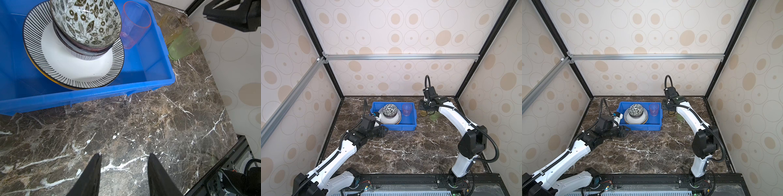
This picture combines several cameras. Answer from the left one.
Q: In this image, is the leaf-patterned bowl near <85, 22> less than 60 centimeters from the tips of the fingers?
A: yes
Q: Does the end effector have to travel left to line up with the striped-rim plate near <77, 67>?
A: yes
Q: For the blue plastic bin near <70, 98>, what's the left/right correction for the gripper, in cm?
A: About 8.1 centimeters to the left, I think.
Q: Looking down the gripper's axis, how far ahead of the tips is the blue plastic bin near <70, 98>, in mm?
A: It's 92 millimeters.
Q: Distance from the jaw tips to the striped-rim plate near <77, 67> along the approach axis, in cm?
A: Still 19.5 centimeters.
